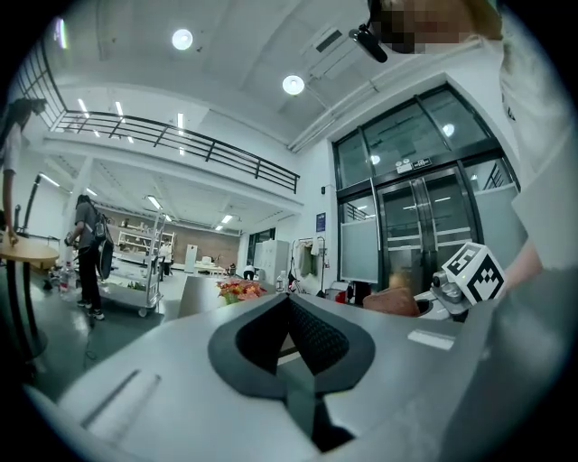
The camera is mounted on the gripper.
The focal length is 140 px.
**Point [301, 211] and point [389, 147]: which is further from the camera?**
point [301, 211]

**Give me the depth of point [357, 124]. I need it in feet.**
9.7 ft

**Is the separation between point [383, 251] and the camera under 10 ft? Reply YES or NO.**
YES

